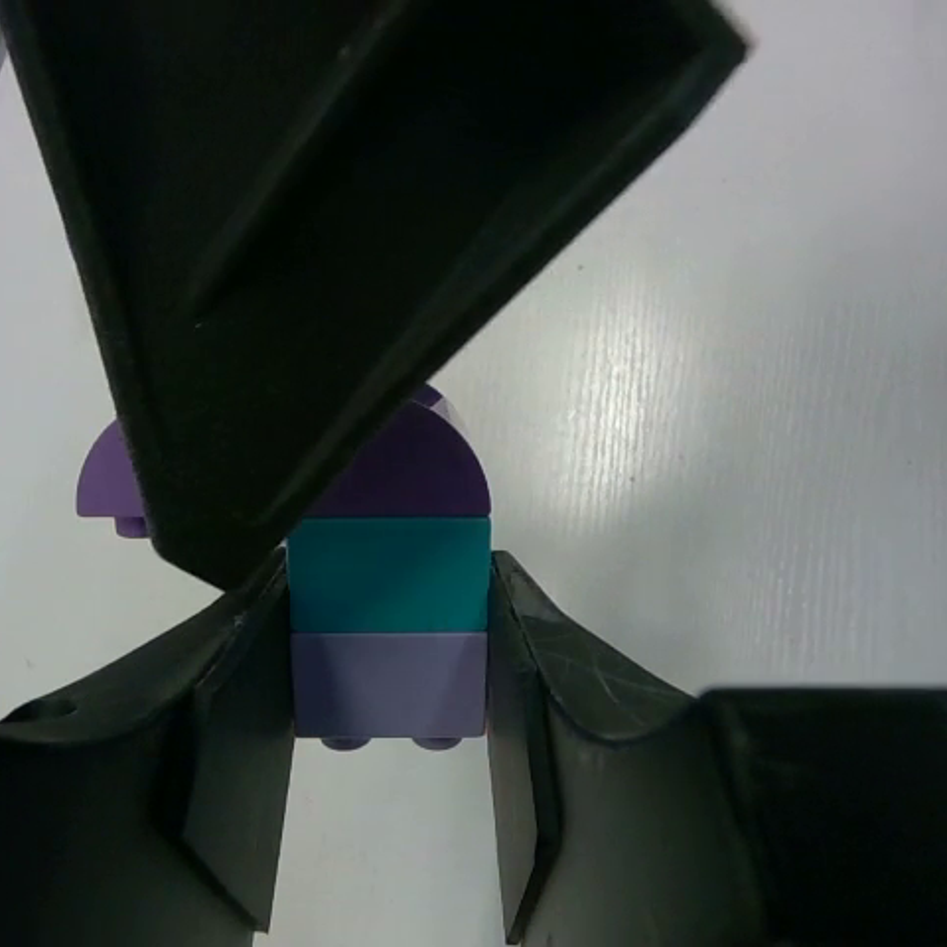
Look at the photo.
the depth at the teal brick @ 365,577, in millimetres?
119 millimetres
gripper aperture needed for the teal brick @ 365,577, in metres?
0.018 metres
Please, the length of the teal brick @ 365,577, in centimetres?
3.1 centimetres
